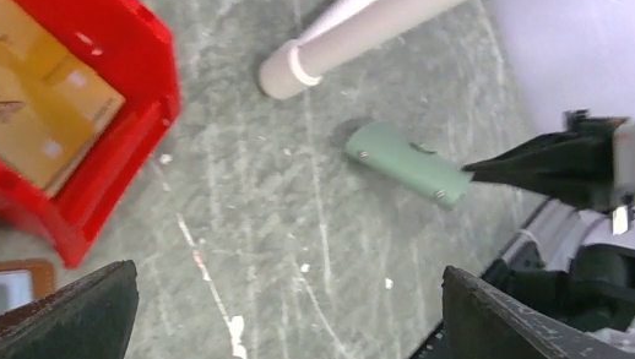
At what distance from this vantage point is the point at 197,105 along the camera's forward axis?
38.2 cm

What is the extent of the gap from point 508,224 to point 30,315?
66.0 centimetres

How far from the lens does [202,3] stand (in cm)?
40.3

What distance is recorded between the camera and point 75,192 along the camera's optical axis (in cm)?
27.6

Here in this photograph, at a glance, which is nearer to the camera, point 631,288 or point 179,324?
point 179,324

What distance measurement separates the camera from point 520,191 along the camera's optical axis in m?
0.725

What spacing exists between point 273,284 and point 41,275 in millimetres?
168

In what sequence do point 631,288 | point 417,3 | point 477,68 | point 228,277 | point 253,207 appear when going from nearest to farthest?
point 417,3
point 228,277
point 253,207
point 631,288
point 477,68

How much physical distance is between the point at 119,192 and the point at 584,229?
0.794m

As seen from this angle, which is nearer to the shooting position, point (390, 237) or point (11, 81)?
point (11, 81)

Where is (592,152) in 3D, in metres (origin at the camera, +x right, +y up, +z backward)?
(0.191, 0.018, -0.370)

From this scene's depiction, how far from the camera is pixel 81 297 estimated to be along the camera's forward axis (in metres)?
0.112

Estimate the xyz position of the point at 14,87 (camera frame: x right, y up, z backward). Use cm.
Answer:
(-16.0, 4.8, -27.8)

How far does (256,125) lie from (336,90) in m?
0.107

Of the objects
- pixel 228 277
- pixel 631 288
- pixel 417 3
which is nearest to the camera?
pixel 417 3

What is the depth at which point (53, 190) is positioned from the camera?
0.279m

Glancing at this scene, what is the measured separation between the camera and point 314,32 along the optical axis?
0.446m

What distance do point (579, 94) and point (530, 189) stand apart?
0.454 meters

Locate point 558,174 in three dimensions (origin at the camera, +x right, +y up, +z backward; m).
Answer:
(0.181, 0.003, -0.399)

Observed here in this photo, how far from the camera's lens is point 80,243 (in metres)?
0.261

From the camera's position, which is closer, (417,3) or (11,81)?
(11,81)

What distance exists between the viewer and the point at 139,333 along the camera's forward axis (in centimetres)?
31.7
